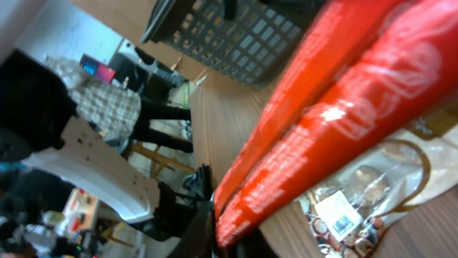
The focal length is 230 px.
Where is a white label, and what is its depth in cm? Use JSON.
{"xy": [340, 217], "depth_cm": 26.9}
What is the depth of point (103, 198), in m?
0.33
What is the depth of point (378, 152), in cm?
27.6
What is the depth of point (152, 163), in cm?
274.2
